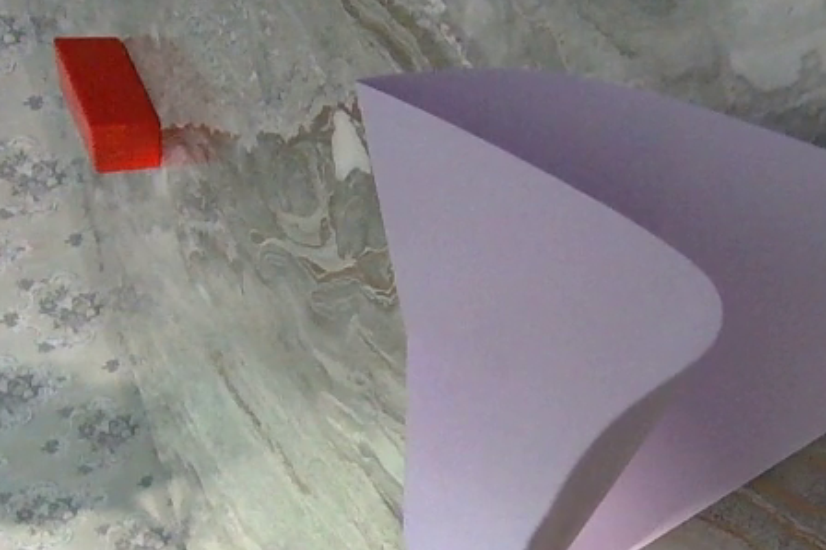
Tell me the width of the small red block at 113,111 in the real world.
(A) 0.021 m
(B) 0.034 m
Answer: (B)
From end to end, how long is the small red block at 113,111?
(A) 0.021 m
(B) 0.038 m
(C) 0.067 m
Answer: (C)
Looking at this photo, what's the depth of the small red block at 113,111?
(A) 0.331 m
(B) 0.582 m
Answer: (A)
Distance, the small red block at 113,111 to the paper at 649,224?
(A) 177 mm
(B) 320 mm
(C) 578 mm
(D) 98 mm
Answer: (B)
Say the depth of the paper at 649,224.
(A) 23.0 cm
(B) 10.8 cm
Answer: (B)
